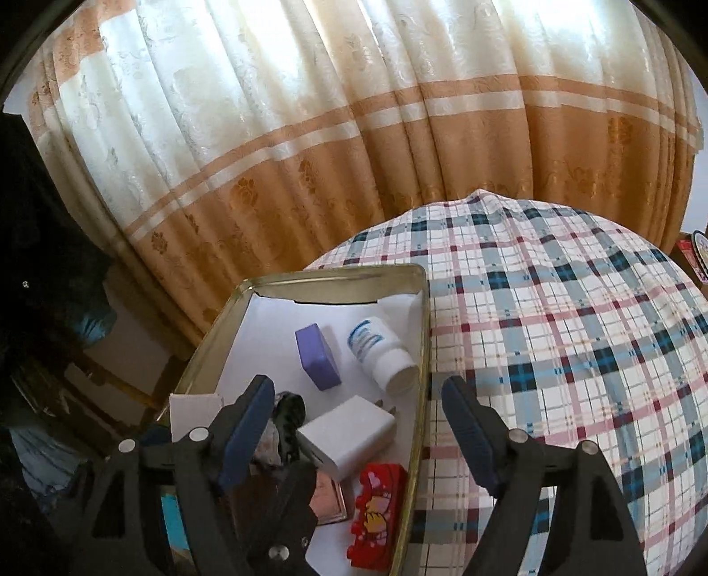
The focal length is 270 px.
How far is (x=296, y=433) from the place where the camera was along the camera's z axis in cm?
14.8

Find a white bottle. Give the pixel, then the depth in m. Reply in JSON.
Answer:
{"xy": [379, 350], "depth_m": 0.185}

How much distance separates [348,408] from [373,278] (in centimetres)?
12.3

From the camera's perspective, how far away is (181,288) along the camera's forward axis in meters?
0.833

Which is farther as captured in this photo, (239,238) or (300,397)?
(239,238)

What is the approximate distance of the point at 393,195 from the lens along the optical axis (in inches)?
21.65

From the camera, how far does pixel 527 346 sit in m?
0.187

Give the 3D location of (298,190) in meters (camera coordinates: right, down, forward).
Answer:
(-0.114, -0.203, 0.536)

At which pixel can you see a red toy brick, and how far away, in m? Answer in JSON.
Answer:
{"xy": [374, 511], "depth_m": 0.104}

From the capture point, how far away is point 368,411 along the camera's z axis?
0.528 feet

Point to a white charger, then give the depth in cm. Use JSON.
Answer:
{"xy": [345, 438], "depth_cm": 13.8}

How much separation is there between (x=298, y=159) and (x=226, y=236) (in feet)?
1.086

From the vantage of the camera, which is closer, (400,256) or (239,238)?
(400,256)

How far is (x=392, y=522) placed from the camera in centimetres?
9.7

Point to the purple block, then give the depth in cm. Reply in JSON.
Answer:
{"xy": [317, 363], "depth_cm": 19.0}

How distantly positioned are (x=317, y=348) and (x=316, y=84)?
48.6cm

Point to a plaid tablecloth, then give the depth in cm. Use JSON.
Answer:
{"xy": [575, 356], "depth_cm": 16.2}

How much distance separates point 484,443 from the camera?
0.066 metres

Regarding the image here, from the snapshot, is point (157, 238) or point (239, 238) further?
point (157, 238)

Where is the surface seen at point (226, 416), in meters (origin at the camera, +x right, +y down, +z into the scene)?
(-0.044, 0.043, 0.079)

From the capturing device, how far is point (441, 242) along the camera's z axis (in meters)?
0.309

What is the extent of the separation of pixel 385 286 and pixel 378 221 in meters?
0.357
